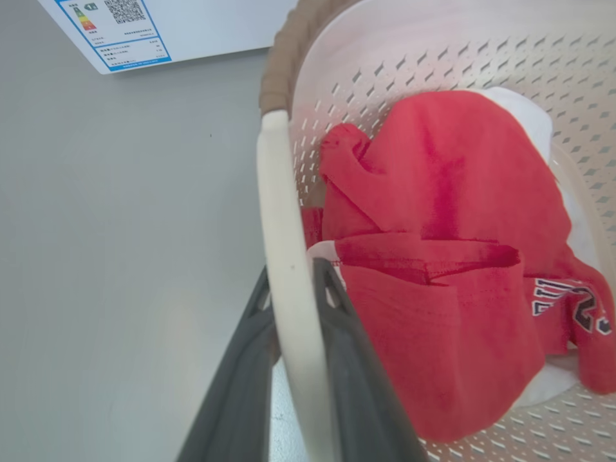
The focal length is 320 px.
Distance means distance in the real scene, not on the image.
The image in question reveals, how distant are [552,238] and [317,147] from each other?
0.151 metres

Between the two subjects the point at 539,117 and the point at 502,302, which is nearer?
the point at 502,302

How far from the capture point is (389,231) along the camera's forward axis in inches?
6.26

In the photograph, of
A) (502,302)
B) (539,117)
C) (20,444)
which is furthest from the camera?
(20,444)

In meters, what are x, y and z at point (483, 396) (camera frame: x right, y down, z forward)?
(0.089, 0.084, 0.159)

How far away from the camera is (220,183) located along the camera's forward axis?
33.7 centimetres

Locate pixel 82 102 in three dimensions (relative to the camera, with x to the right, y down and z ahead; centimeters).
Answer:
(-25.8, -14.7, 34.0)

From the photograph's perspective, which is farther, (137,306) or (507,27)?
(137,306)

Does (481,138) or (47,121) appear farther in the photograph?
(47,121)

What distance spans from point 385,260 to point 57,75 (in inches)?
16.78

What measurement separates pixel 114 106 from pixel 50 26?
5.62 inches

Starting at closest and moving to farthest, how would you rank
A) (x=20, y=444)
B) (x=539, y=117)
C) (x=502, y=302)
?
(x=502, y=302) < (x=539, y=117) < (x=20, y=444)

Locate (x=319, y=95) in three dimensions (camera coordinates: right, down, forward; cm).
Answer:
(0.6, -6.9, 15.7)

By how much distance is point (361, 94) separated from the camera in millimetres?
177

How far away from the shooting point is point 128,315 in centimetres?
31.7

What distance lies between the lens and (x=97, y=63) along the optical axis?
0.297m

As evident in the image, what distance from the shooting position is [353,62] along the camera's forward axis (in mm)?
159

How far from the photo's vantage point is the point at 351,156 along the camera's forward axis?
16.8cm

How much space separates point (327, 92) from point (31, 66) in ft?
1.315

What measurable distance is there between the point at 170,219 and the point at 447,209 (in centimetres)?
27.3

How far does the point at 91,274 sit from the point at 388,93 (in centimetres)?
33.3

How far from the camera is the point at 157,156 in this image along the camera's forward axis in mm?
337

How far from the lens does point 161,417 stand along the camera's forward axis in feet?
1.012
